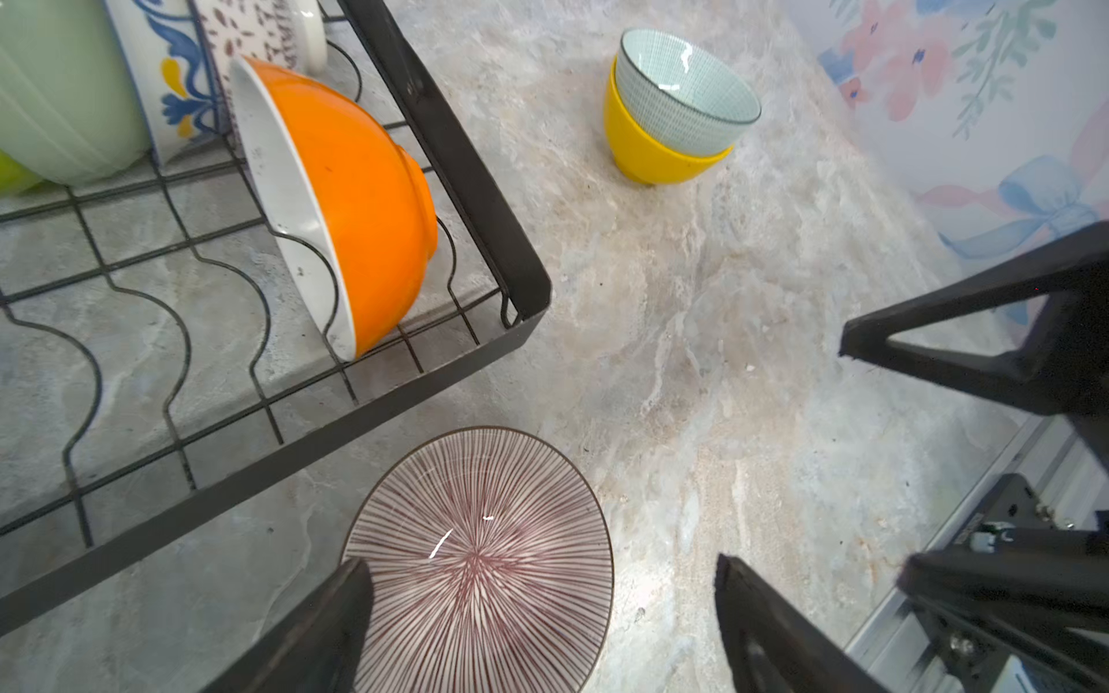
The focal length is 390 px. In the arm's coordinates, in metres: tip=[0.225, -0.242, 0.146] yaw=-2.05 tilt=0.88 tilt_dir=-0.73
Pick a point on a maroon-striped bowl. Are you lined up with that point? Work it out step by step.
Maroon-striped bowl: at (479, 558)
Where the gripper would land, going straight down: (482, 544)
Gap right in the picture ~ 0.000 m
Gap up in the picture ~ -0.006 m
Picture right, in the arm's axes = (cos(yaw), sin(yaw)) = (cos(-2.05), sin(-2.05)) = (-0.461, -0.887)
Picture up, in the arm's axes = (-sin(yaw), cos(yaw)) = (0.887, -0.461)
Move = gap right * picture right + gap up * picture up = 0.000 * (-0.461, -0.887) + (-0.006) * (0.887, -0.461) = (-0.005, 0.003) m
New position = tip + move = (0.225, -0.242) + (-0.005, 0.003) = (0.220, -0.239) m
Distance to move = sqrt((-0.005)**2 + 0.003**2) = 0.006 m
Lined up (within 0.02 m)? 0.006 < 0.02, so yes
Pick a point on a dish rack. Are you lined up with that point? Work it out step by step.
Dish rack: at (472, 181)
Where the gripper would land, going straight down: (482, 544)
Gap right in the picture ~ -0.021 m
Gap up in the picture ~ 0.177 m
Picture right, in the arm's axes = (cos(yaw), sin(yaw)) = (cos(-2.05), sin(-2.05)) = (-0.461, -0.887)
Picture up, in the arm's axes = (-sin(yaw), cos(yaw)) = (0.887, -0.461)
Move = gap right * picture right + gap up * picture up = -0.021 * (-0.461, -0.887) + 0.177 * (0.887, -0.461) = (0.167, -0.063) m
New position = tip + move = (0.225, -0.242) + (0.167, -0.063) = (0.392, -0.305) m
Distance to move = sqrt(0.167**2 + (-0.063)**2) = 0.178 m
Lined up (within 0.02 m)? 0.178 >= 0.02, so no
